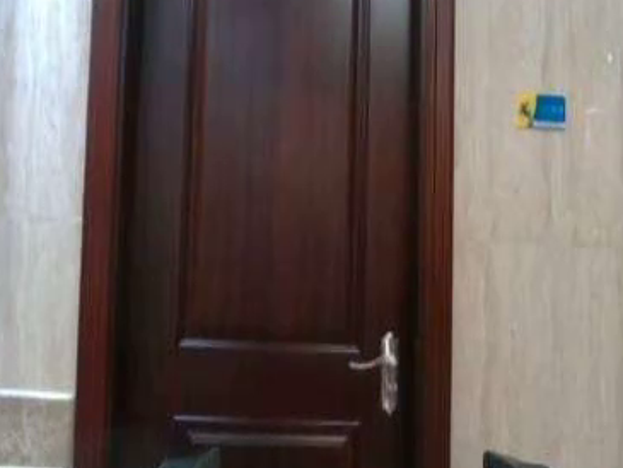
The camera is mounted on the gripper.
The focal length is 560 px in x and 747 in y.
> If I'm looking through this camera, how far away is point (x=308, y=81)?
Roughly 144 cm from the viewpoint.
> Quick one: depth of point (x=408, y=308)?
The depth is 137 cm.
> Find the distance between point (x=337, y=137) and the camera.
Roughly 143 cm.
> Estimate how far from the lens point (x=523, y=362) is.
About 129 cm.
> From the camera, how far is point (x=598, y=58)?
That's 138 cm.
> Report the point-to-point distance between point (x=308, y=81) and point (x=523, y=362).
Best guess: 74 cm.
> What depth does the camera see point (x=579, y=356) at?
That's 130 cm.
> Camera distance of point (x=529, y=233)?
Point (x=529, y=233) sits about 132 cm away.
